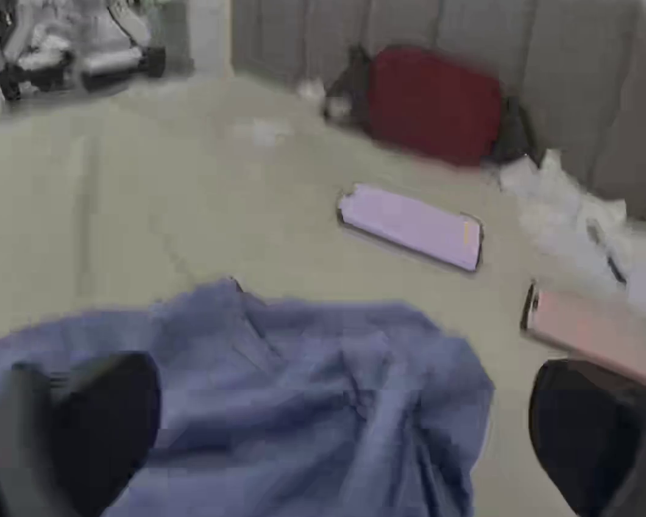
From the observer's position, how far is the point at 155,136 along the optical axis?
1.598 ft

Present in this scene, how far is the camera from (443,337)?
0.234 metres

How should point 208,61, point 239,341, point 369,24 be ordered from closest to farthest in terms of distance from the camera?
point 239,341
point 369,24
point 208,61

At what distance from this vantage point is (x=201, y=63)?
252.0cm

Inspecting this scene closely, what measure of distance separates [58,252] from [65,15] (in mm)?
3604

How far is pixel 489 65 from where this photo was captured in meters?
0.463

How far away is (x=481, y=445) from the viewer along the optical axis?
0.587ft

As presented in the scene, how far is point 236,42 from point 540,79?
2.562 ft

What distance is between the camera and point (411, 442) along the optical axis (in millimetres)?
184

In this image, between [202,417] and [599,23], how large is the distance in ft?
2.134

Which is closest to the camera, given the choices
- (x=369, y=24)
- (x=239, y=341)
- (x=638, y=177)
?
(x=239, y=341)

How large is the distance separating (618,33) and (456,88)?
0.920ft

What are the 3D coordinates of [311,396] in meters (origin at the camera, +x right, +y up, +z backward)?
(-0.007, -0.083, -0.199)

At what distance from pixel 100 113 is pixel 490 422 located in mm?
767

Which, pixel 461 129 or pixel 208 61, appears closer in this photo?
pixel 461 129

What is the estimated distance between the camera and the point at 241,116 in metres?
0.575

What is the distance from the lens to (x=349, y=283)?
0.299 meters

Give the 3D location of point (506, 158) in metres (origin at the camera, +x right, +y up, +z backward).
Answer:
(0.288, 0.149, -0.477)

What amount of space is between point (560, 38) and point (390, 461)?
1.894ft

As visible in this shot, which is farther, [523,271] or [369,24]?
[369,24]

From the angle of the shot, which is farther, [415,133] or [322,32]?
[322,32]

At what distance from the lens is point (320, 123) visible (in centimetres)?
57.8

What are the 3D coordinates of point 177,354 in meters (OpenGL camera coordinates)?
(-0.096, -0.066, -0.215)
